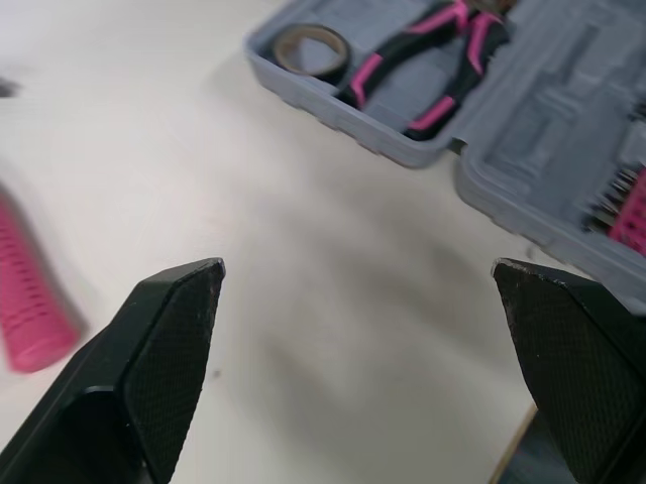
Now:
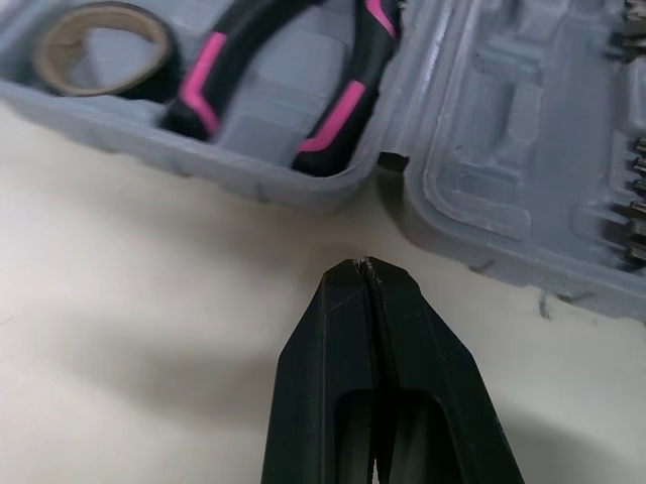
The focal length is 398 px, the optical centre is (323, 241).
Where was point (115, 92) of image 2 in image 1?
[313, 75]
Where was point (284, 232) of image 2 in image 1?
[386, 171]
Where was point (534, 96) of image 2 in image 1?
[563, 130]
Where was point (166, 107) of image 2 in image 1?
[338, 89]
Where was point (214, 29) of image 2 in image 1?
[375, 52]
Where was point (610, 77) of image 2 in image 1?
[622, 130]
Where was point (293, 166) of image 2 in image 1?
[401, 135]
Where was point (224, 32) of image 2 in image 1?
[380, 54]
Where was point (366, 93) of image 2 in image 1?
[453, 104]
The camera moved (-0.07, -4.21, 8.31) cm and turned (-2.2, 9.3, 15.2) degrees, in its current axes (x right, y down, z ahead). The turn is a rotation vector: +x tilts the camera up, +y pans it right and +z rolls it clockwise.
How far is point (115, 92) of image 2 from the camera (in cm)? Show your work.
Match in image 1: (313, 75)
Lens distortion: small
Corrected for the turn = (313, 75) rotated by (2.2, -9.3, -15.2) degrees = (200, 70)
Parallax in x = 200 - 115 = 85 px
Pixels from centre = 200 - 323 = -123 px
Depth = (focal length * move right - pixels from centre * move ahead) / parallax = (398 * (-0.07) - (-123) * 8.31) / 85 = (-27.86 - (-1022.13)) / 85 = 994.27 / 85 = 11.7 cm
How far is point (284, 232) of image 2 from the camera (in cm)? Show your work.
Match in image 1: (386, 171)
Lens distortion: small
Corrected for the turn = (386, 171) rotated by (2.2, -9.3, -15.2) degrees = (299, 150)
Parallax in y = 150 - 232 = -82 px
Pixels from centre = 150 - 241 = -91 px
Depth = (focal length * move down - pixels from centre * move ahead) / parallax = (398 * (-4.21) - (-91) * 8.31) / (-82) = (-1675.58 - (-756.21)) / (-82) = -919.37 / (-82) = 11.2 cm
